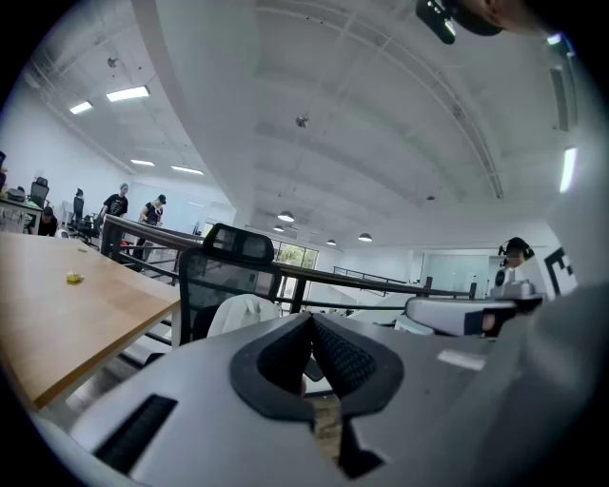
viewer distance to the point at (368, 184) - 12.5 feet
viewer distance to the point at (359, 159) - 10.0 feet
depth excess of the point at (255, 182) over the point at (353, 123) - 8.5 feet
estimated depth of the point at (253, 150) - 11.1 feet
